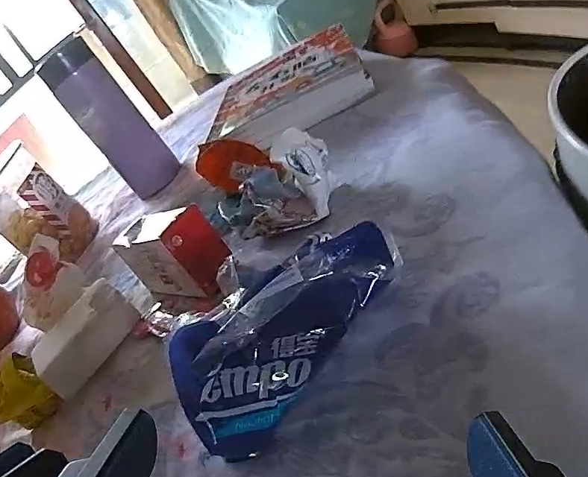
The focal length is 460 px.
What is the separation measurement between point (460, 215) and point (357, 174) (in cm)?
9.2

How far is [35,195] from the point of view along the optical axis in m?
0.430

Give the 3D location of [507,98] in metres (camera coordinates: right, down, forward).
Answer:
(0.585, -0.405, 1.141)

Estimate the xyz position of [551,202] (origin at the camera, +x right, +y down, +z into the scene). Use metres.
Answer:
(0.106, -0.017, 0.170)

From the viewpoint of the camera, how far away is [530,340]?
136 millimetres

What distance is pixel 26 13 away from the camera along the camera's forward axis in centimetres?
262.9

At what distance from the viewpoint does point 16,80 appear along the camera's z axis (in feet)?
9.171

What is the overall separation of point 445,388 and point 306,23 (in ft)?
5.276

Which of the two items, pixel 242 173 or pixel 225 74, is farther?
pixel 225 74

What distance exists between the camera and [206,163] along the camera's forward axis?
325 mm

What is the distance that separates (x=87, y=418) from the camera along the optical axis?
244mm

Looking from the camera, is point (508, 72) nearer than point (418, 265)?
No

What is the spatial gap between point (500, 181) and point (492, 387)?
0.101m

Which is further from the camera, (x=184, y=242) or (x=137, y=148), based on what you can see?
(x=137, y=148)

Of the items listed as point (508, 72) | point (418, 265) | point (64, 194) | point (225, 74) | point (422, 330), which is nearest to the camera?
point (422, 330)

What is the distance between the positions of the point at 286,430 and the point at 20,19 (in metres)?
3.579

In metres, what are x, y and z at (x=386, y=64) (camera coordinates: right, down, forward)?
(0.084, -0.162, 0.398)

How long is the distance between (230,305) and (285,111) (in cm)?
24.2

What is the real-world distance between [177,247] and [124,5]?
2.426 metres

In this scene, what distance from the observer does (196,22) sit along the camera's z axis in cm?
195.9

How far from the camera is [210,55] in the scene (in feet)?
6.692

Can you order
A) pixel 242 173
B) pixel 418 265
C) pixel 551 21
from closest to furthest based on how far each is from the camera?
pixel 418 265
pixel 242 173
pixel 551 21

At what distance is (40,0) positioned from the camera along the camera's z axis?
8.572 ft
